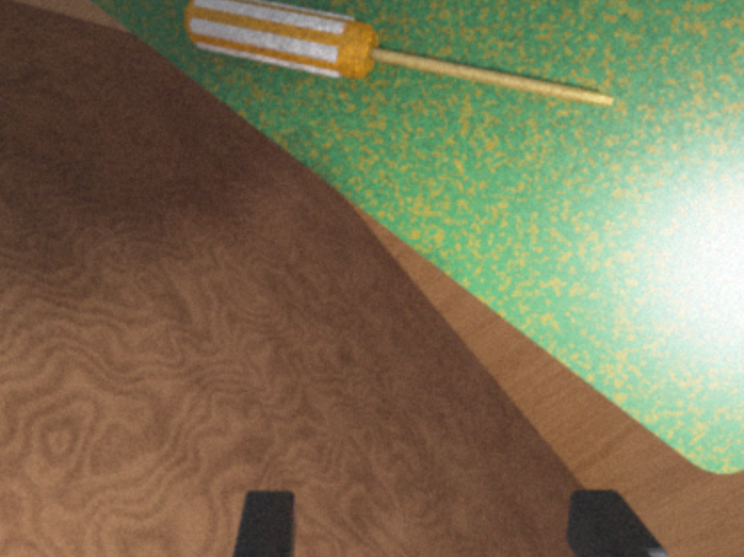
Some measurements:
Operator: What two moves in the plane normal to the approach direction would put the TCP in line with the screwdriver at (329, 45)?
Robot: Translate 0.9 inches to the left and 4.4 inches up.
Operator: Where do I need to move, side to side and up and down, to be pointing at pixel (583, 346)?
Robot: About 2.9 inches to the right and 0.2 inches up.
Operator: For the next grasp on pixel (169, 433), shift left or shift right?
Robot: My answer: left.
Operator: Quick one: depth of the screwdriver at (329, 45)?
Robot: Around 9.1 inches.
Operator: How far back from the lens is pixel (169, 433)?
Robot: 17.8 inches.
